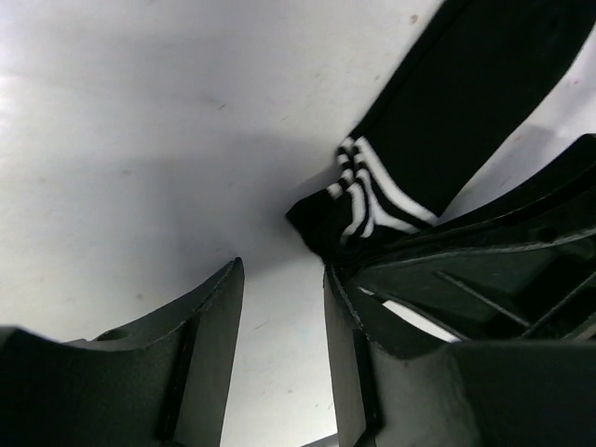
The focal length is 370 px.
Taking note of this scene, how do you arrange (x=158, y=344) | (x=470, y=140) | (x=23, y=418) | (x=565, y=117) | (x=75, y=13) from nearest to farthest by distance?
(x=23, y=418) → (x=158, y=344) → (x=75, y=13) → (x=470, y=140) → (x=565, y=117)

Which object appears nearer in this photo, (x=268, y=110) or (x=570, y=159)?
(x=268, y=110)

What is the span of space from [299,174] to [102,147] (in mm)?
68

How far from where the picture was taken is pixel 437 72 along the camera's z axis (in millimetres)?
144

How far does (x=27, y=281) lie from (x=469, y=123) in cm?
18.6

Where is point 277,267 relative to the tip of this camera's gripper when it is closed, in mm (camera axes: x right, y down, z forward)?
(-2, 1, 14)

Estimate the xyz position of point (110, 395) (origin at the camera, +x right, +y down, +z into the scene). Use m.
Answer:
(-0.027, 0.025, 0.052)

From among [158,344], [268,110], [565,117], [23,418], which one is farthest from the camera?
[565,117]

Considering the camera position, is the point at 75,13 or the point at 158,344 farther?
the point at 75,13

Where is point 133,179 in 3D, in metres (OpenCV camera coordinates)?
(-0.051, -0.015, 0.114)

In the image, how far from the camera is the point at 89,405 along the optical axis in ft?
0.157

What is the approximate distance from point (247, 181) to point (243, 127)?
2.0cm

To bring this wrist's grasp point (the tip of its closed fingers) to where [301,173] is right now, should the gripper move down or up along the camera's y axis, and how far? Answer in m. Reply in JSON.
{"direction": "up", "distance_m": 0.038}

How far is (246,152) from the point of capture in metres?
0.127

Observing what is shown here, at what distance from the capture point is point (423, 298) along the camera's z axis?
17.6 cm

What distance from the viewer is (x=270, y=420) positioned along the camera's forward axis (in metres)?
0.232

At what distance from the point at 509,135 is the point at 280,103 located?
13.4 cm

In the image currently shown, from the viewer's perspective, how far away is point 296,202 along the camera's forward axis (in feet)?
0.488

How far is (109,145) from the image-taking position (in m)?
0.106

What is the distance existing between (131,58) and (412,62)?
0.099 meters

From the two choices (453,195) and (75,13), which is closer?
(75,13)

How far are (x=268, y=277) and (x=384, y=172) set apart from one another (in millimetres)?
68

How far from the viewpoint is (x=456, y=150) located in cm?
17.2

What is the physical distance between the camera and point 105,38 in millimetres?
92

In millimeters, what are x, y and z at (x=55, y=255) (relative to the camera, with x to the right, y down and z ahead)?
(-77, 10, 116)

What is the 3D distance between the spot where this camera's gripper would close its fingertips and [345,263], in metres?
0.036

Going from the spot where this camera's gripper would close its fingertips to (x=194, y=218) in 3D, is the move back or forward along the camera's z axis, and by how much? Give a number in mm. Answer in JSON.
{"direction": "back", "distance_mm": 18}
